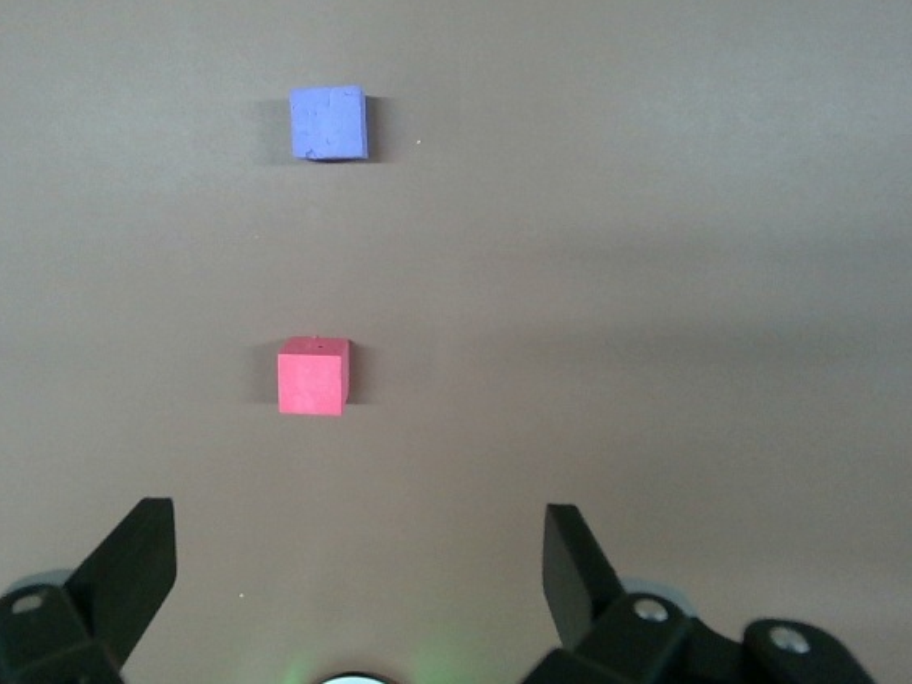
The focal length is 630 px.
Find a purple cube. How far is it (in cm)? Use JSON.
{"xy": [325, 123], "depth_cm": 54.3}
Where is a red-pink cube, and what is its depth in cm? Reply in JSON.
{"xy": [314, 377], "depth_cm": 58.6}
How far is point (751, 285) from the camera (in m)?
0.611
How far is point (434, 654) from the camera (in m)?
0.705
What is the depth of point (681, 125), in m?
0.585
